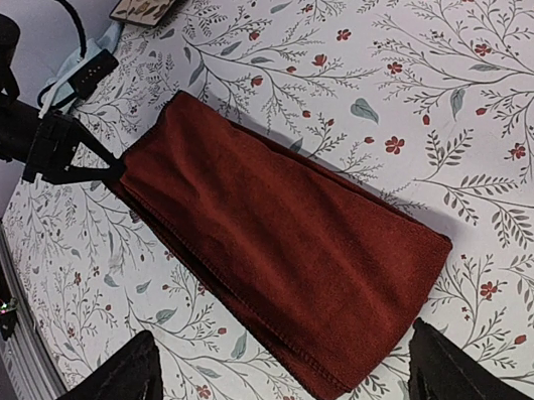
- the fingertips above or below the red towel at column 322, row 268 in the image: below
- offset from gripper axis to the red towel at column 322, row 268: 3 centimeters to the right / 9 centimeters down
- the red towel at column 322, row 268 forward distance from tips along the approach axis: 14 centimeters
